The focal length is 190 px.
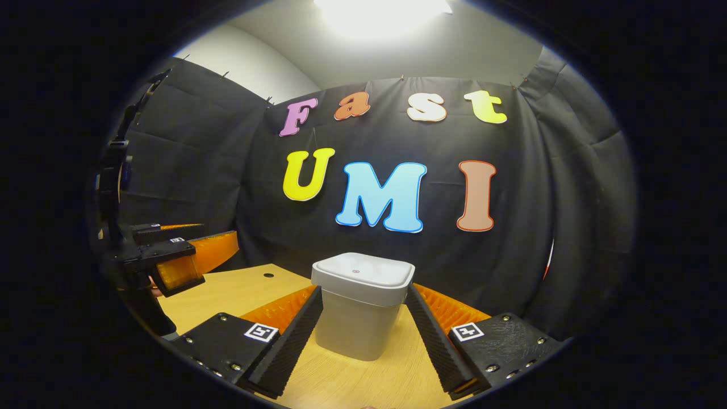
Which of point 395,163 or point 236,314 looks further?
point 395,163

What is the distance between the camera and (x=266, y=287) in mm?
591

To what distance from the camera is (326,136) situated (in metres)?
0.831

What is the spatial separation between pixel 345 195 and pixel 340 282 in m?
0.498

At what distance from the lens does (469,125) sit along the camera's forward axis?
59.4 cm

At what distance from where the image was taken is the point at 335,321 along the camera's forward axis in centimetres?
28.5

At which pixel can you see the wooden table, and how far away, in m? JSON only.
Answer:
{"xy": [238, 292], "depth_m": 0.474}

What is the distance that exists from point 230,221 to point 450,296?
126.2 centimetres

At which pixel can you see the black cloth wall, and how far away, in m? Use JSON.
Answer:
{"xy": [511, 255], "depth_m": 0.512}

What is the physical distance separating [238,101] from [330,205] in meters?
1.342

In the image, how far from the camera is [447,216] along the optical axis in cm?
60.0

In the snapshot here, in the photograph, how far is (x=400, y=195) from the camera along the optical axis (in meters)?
0.644

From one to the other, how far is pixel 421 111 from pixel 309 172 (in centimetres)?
62.4

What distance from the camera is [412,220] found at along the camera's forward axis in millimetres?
621

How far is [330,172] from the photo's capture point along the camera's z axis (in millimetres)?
778

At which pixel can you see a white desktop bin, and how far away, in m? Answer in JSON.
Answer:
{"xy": [361, 324], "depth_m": 0.272}

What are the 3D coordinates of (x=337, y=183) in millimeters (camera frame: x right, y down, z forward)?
(-124, -130, 759)

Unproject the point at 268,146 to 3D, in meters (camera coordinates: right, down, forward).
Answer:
(-0.616, -0.459, 0.958)

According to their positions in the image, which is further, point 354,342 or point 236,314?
point 236,314

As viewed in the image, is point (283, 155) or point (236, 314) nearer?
point (236, 314)
